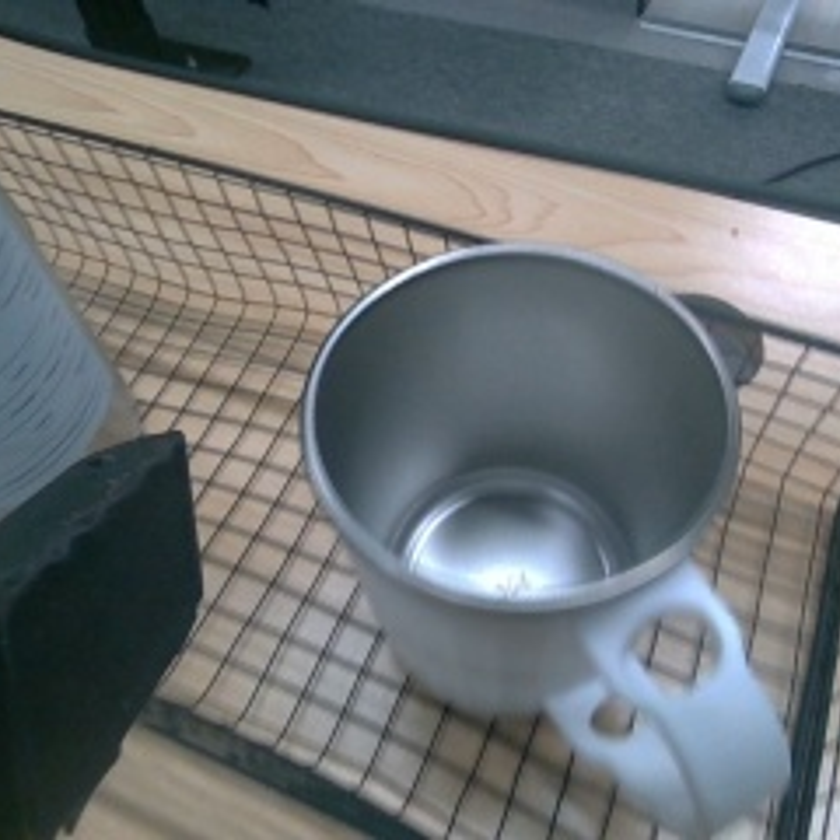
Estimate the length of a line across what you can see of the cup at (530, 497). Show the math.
True size ≈ 11.9 cm
Edges: (495, 248), (565, 736)
Size in pixels = √((565 − 495)² + (736 − 248)²) = 493 px
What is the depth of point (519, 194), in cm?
33.7
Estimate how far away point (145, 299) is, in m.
0.309
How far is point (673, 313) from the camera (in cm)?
16.2
